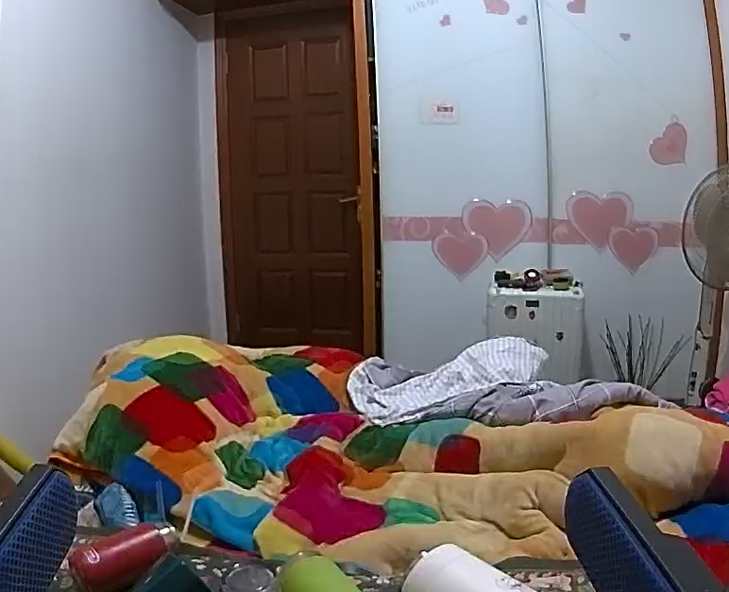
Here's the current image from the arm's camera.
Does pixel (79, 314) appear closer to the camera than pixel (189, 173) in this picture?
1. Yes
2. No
1.
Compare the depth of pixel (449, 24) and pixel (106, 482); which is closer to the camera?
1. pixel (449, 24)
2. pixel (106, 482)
2.
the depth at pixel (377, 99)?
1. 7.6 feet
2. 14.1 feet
1.
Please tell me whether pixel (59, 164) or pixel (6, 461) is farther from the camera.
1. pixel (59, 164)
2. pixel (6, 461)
1.
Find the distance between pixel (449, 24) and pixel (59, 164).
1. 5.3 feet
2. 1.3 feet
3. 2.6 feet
1.
